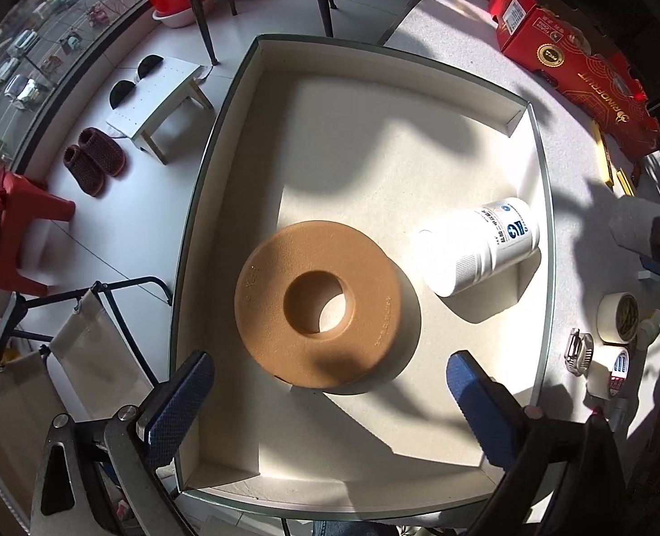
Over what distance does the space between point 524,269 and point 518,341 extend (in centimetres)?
4.8

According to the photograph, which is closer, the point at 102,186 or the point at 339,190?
the point at 339,190

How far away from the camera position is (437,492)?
125mm

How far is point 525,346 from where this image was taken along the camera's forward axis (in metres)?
0.139

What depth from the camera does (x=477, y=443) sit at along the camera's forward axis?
144mm

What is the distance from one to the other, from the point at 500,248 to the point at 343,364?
0.323ft

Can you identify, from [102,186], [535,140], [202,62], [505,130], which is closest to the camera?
[535,140]

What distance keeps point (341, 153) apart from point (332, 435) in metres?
0.166

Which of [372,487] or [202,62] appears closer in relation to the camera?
[372,487]

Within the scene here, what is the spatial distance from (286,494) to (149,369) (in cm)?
46.9

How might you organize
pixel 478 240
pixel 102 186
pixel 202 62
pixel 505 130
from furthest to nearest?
pixel 202 62 > pixel 102 186 > pixel 505 130 > pixel 478 240

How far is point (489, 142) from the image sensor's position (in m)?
0.167

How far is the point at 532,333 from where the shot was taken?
0.446 feet

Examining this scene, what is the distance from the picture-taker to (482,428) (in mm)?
68

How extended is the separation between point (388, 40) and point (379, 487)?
0.345 m

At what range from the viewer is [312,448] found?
137mm

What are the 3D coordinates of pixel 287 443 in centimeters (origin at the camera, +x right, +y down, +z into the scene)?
(-2.5, 10.2, 13.7)

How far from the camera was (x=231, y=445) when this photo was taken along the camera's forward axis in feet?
0.441

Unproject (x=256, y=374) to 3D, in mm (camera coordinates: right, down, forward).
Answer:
(-40, 58, 140)

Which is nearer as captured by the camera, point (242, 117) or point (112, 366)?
point (242, 117)

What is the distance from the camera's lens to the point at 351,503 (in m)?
0.125

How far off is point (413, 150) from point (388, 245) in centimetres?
6.6

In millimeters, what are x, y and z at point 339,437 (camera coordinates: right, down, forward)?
(5, 98, 139)
